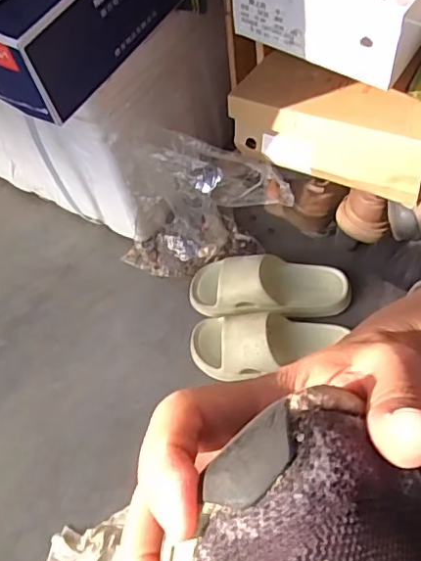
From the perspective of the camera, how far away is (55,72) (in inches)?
23.62

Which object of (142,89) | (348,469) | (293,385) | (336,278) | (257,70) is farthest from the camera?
(336,278)

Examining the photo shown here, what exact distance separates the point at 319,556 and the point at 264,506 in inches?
0.77

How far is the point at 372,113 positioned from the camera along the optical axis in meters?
0.622

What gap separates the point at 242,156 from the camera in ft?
2.402

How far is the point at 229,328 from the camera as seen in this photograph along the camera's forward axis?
0.812 m

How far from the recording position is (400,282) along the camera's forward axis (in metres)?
0.845

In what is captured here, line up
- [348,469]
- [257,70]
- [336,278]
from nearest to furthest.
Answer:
[348,469] → [257,70] → [336,278]

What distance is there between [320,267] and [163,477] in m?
0.755

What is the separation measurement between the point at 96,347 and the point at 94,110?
35.7 centimetres

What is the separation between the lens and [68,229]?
3.275ft

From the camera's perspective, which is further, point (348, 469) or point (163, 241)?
point (163, 241)

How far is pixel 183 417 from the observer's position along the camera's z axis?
174mm

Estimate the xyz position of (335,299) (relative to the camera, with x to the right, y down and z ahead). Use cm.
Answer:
(19.8, 2.9, 86.0)

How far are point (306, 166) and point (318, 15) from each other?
0.651 ft

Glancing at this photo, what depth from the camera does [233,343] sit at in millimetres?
797

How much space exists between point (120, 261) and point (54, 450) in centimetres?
31.5

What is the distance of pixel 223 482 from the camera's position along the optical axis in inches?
6.02

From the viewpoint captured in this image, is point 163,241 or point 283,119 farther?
point 163,241

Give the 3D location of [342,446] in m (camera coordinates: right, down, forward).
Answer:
(0.037, 0.046, 0.154)

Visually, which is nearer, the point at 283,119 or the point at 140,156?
the point at 283,119

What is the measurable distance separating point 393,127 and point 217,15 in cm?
33.9

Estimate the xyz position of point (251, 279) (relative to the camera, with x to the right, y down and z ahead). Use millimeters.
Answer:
(64, -2, 851)
